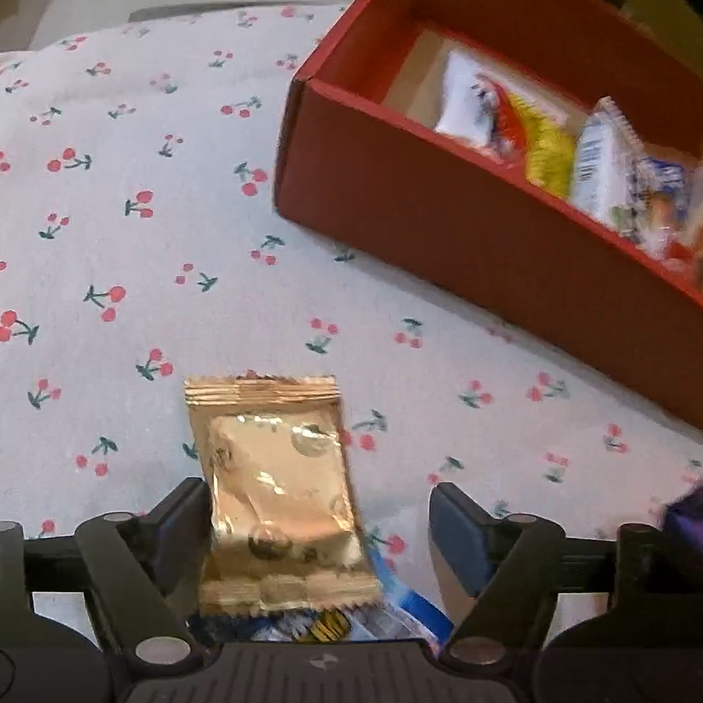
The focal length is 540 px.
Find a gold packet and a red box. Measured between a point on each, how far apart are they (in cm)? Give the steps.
Gold packet: at (287, 541), depth ≈ 13.7 cm
Red box: at (509, 241), depth ≈ 16.6 cm
Difference in the image plane ≈ 11.3 cm
Depth difference = 16.6 - 13.7 = 2.9 cm
Total distance = √(difference in the image plane² + depth difference²) = √(11.3² + 2.9²) = 11.7 cm
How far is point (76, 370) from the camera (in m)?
0.167
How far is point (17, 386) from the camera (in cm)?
16.1
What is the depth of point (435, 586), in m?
0.168
